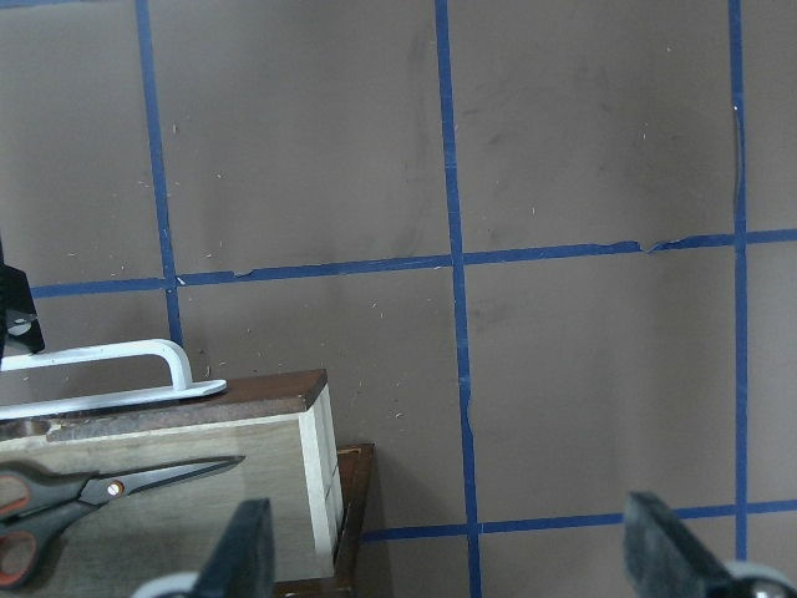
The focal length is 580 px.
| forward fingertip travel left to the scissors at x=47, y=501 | 16.4 cm |
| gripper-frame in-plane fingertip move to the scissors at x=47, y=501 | 21.8 cm left, 7.6 cm down |
